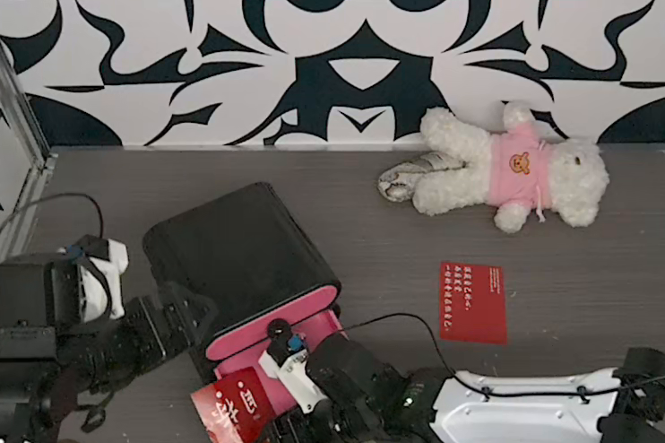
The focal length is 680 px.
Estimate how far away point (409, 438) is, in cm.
64.6
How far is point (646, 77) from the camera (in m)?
1.16
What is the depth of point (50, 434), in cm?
50.8
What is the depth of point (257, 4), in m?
1.05
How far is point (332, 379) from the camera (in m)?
0.68
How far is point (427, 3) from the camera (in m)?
1.05
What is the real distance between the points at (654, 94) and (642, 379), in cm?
83.3
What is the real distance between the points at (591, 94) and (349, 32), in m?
0.44
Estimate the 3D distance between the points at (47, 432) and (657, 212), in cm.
102.7
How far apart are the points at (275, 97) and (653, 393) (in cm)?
82.2
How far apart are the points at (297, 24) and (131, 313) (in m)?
0.60
